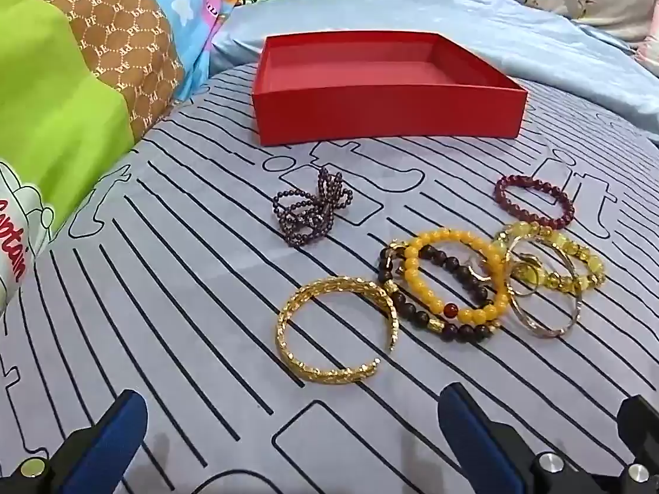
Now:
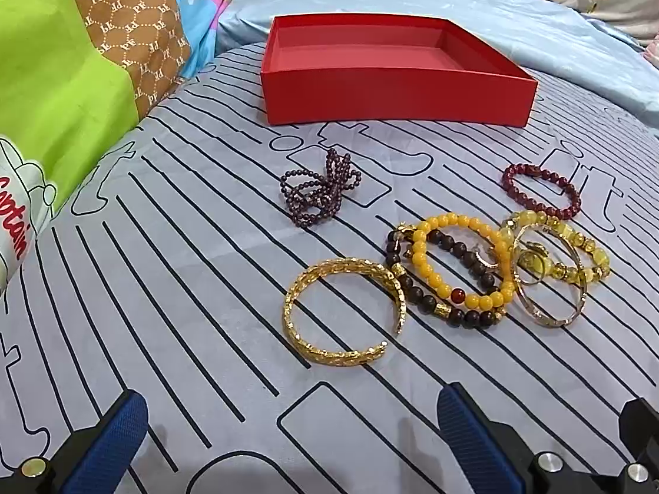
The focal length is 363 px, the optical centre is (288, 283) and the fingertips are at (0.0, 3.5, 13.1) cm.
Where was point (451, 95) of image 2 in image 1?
[442, 110]
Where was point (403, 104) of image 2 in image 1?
[394, 121]
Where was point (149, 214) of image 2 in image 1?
[144, 236]
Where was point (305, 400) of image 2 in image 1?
[299, 419]
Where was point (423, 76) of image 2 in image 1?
[414, 92]
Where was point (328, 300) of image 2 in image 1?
[321, 319]
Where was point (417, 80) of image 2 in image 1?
[409, 96]
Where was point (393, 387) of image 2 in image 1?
[387, 404]
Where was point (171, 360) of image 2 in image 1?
[166, 380]
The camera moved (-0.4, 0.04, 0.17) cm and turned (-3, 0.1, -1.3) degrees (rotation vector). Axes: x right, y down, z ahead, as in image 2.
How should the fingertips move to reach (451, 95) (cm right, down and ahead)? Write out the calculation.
Match in image 1: (442, 110)
Lens distortion: too large to triangulate
Depth ≈ 24.5 cm
Right of the camera ≈ 13.2 cm
Down from the camera ≈ -15.3 cm
From the fingertips = (right, down, depth) - fingertips = (13.2, -15.3, 24.5) - (0.0, 3.5, 13.1) = (13.2, -18.8, 11.4) cm
Would closing now pinch that exact spot? no
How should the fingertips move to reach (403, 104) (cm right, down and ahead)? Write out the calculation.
Match in image 1: (394, 121)
Lens distortion: too large to triangulate
Depth ≈ 25.8 cm
Right of the camera ≈ 9.3 cm
Down from the camera ≈ -14.5 cm
From the fingertips = (right, down, depth) - fingertips = (9.3, -14.5, 25.8) - (0.0, 3.5, 13.1) = (9.3, -18.0, 12.7) cm
Would closing now pinch that exact spot? no
